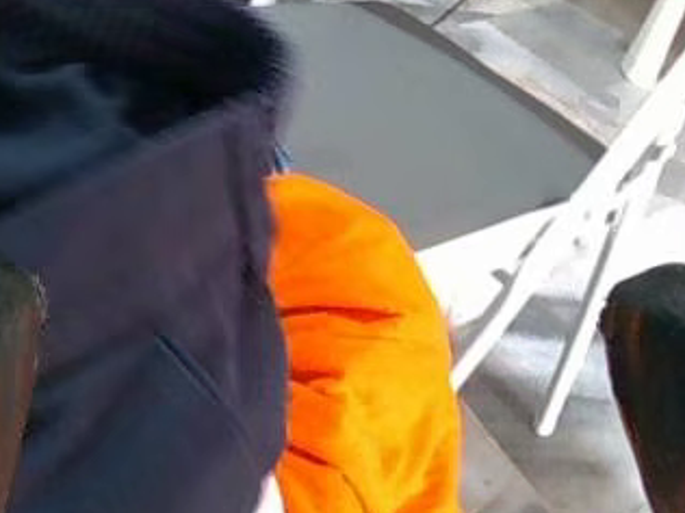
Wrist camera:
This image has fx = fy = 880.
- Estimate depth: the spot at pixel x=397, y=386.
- Approx. 11.4 inches
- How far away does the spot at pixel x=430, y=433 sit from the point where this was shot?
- Approx. 12.1 inches
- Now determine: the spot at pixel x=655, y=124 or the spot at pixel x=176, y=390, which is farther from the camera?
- The spot at pixel x=655, y=124
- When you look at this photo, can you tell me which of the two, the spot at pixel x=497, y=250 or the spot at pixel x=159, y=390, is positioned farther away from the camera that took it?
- The spot at pixel x=497, y=250
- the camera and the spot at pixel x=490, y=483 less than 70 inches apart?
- Yes
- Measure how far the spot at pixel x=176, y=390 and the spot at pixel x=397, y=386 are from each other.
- Approx. 4.5 inches
